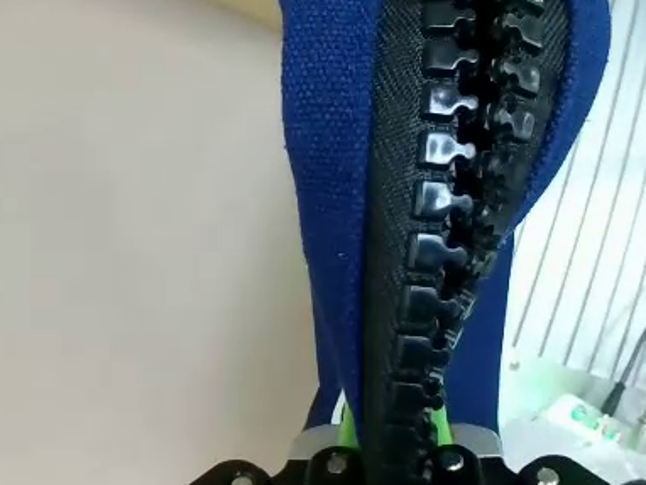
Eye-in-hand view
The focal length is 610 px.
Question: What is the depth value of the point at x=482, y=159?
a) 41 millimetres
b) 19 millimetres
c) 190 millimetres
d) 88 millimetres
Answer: d) 88 millimetres

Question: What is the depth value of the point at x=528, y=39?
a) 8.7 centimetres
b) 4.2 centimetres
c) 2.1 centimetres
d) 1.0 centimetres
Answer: a) 8.7 centimetres

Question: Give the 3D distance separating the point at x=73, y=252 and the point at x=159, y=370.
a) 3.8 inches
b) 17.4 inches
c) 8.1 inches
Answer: a) 3.8 inches

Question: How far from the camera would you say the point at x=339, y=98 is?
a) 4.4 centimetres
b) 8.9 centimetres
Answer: b) 8.9 centimetres

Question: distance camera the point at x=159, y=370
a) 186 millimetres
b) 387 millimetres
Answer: b) 387 millimetres

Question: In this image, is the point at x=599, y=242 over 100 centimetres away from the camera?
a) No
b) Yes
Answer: a) No

